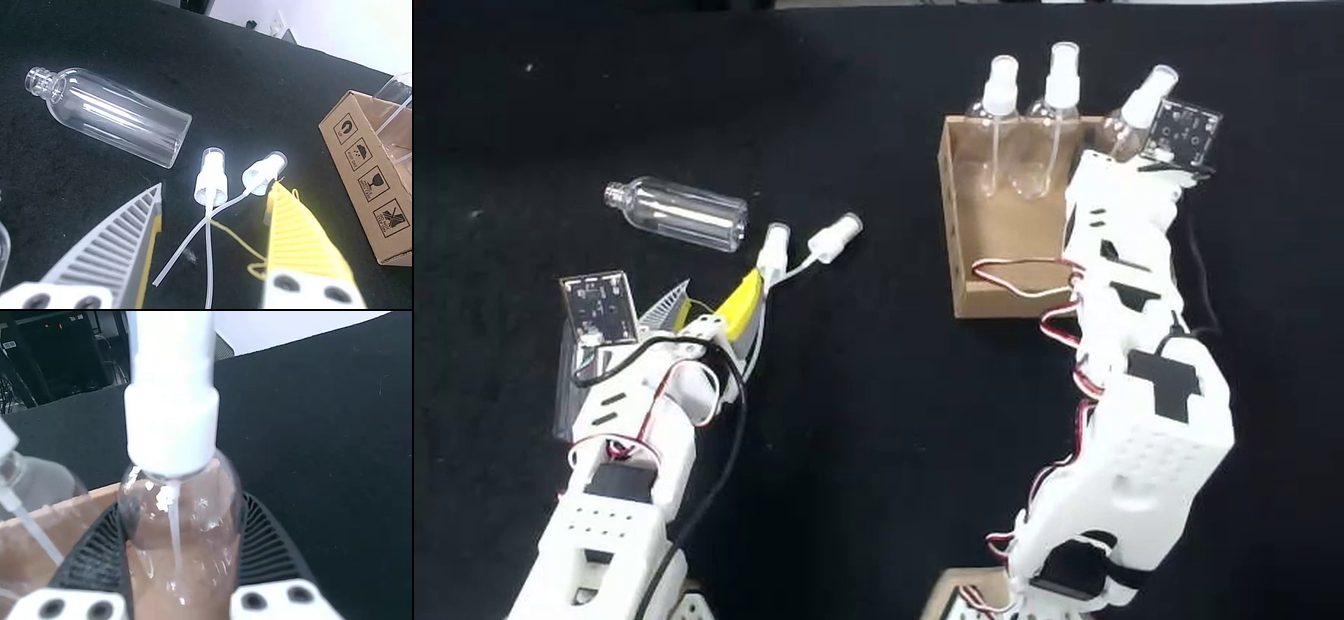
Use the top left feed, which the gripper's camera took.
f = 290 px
1. How wide does the hand have to open to take the uncapped bottle at pixel x=117, y=116, in centimeters? Answer in JSON.
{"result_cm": 4.5}
2. Sanity check: how long is the uncapped bottle at pixel x=117, y=116 really, in centimeters? Answer in JSON.
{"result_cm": 12.1}
3. Tell me the distance from the viewpoint to the uncapped bottle at pixel x=117, y=116. Use centimeters. Answer in JSON.
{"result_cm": 20.5}
